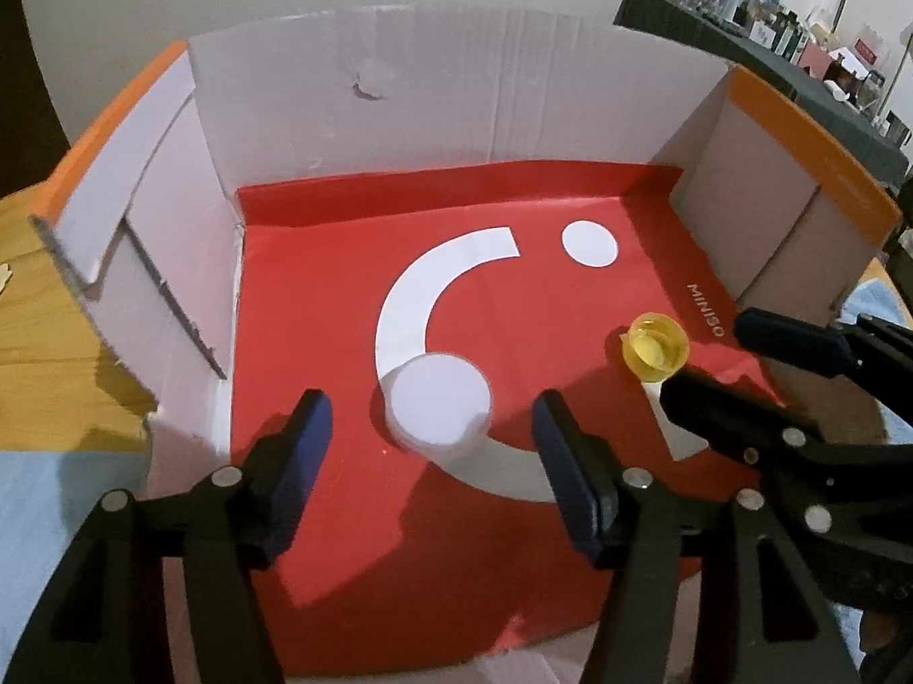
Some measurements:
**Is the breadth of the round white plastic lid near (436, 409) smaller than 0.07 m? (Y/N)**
Y

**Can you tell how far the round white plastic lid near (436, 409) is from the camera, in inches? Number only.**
5.5

